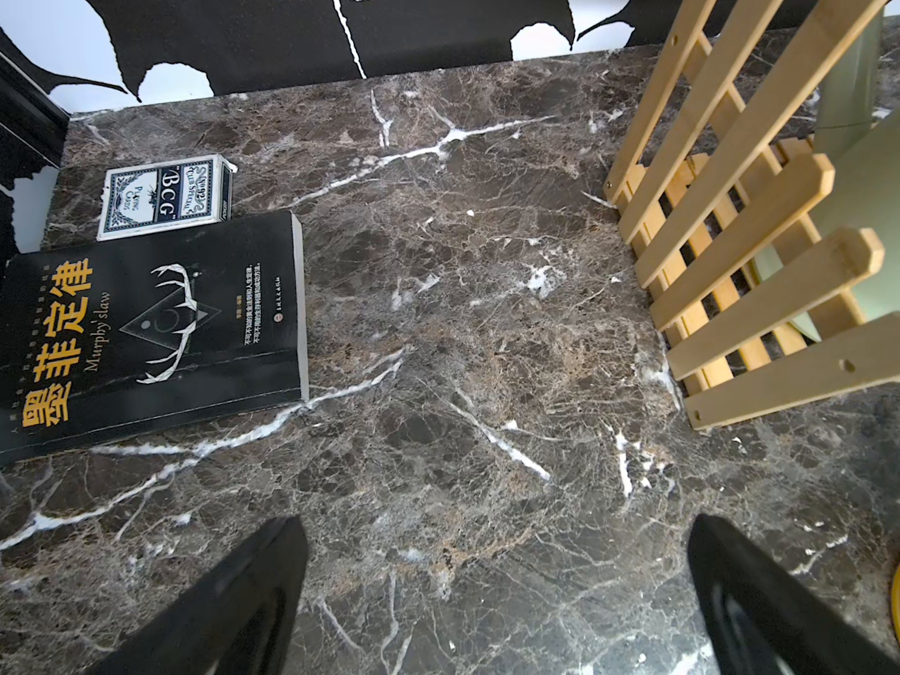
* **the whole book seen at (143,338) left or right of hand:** left
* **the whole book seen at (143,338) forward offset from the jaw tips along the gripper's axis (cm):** 18.4
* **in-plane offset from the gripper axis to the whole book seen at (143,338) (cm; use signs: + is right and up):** -25.2, -6.0
